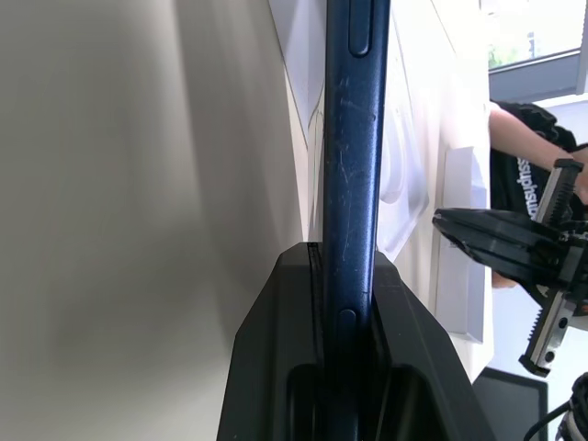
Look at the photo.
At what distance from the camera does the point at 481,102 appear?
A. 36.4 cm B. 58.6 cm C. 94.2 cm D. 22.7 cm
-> B
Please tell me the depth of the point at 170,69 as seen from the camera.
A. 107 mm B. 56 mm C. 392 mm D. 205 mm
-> A
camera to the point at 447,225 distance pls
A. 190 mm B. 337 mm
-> A
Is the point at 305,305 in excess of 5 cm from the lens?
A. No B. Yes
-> B
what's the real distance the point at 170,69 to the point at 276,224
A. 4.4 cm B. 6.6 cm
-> B
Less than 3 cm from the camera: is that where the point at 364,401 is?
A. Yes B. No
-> B
